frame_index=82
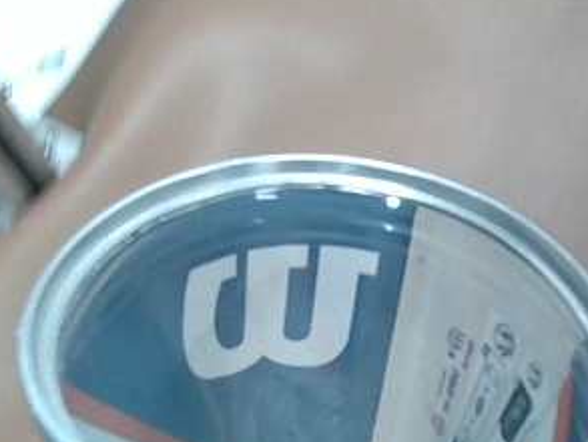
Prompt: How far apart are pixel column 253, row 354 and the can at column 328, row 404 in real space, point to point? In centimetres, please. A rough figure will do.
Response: 2cm

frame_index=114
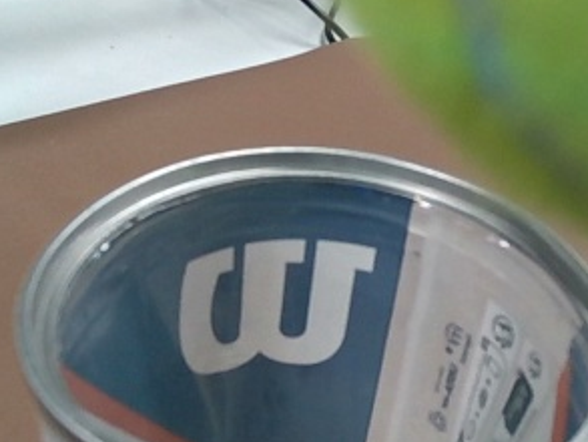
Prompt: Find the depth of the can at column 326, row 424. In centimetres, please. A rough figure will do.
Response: 15cm

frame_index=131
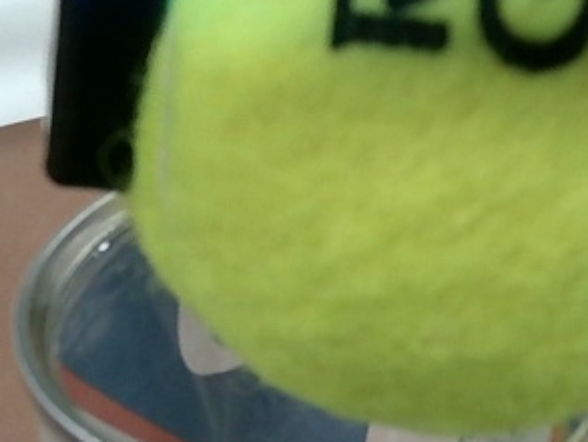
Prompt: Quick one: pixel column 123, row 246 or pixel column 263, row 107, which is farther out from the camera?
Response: Pixel column 123, row 246

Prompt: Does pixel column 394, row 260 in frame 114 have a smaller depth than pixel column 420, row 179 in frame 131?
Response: No

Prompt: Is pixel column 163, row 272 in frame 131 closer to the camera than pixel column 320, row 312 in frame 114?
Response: Yes

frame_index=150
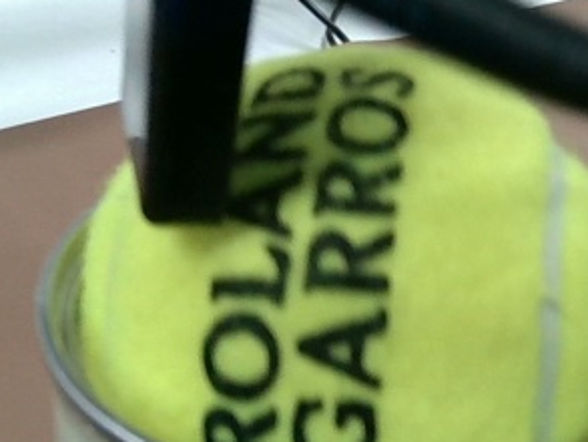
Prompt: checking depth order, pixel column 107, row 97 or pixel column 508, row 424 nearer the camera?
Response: Pixel column 508, row 424

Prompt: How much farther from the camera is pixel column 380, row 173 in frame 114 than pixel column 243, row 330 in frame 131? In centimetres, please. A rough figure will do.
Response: 5cm

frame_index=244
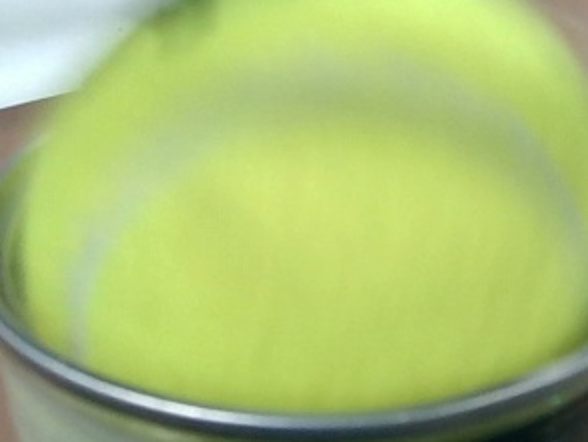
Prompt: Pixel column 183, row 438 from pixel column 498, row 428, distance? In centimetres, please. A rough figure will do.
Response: 3cm

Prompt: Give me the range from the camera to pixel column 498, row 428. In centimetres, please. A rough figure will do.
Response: 7cm

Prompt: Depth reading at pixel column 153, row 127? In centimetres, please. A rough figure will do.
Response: 9cm

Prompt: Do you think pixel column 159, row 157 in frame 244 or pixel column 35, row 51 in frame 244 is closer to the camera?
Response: Pixel column 159, row 157 in frame 244

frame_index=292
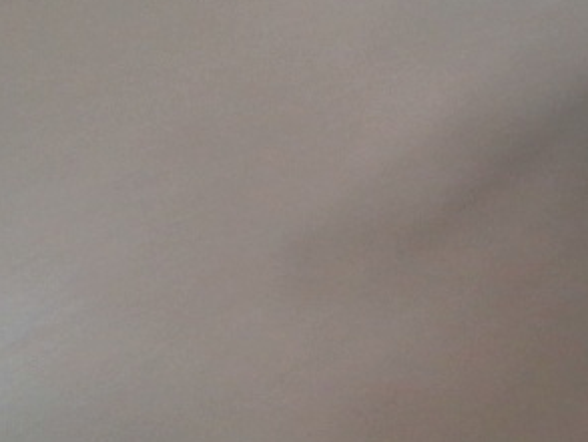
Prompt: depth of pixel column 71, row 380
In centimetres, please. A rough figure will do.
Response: 32cm

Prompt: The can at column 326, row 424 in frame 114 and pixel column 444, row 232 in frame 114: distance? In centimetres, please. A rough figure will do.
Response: 5cm

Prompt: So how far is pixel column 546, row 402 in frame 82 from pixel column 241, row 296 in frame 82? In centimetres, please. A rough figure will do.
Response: 6cm

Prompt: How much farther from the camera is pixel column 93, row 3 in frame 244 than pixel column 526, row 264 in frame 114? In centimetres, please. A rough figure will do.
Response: 52cm

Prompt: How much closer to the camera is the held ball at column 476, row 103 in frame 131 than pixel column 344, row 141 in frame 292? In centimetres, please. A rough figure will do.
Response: 24cm

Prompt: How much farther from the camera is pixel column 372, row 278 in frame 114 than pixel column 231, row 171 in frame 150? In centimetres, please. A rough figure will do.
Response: 6cm

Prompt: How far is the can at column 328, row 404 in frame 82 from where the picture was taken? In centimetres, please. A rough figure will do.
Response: 15cm

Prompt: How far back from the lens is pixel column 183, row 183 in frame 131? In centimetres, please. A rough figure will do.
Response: 7cm

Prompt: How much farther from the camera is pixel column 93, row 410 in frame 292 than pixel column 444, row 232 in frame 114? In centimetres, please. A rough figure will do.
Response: 19cm

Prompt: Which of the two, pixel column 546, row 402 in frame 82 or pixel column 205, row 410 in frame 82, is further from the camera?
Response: Pixel column 205, row 410 in frame 82

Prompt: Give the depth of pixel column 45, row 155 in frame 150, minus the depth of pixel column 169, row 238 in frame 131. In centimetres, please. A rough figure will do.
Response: 40cm

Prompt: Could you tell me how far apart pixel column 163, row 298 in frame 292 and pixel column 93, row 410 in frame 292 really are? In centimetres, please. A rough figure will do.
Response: 5cm

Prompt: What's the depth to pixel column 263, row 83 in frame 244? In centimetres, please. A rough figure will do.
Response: 9cm

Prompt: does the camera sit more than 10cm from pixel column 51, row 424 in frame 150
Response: Yes

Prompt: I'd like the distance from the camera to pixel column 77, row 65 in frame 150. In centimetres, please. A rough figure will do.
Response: 59cm

